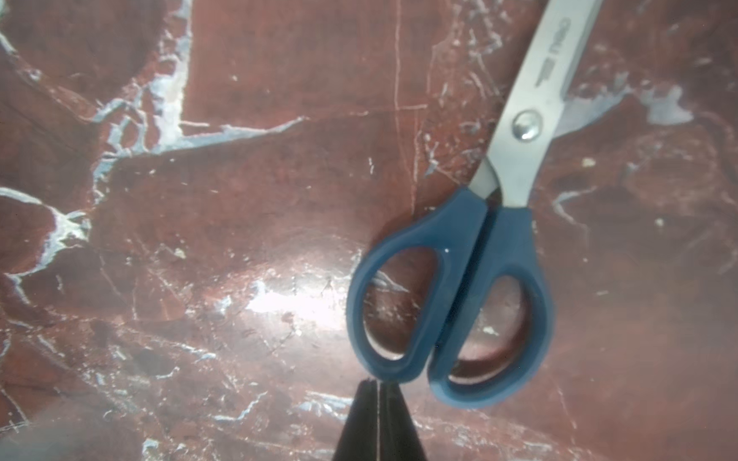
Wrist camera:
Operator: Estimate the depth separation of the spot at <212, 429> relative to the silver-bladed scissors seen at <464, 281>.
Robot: 2.1 inches.
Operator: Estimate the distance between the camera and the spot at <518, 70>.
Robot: 3.1 inches.
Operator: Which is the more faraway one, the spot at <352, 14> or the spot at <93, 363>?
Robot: The spot at <93, 363>.
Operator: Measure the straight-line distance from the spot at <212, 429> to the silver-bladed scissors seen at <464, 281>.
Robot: 5.8 inches.
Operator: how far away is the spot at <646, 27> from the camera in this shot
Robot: 2.8 inches.
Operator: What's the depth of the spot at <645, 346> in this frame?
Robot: 3.7 inches.
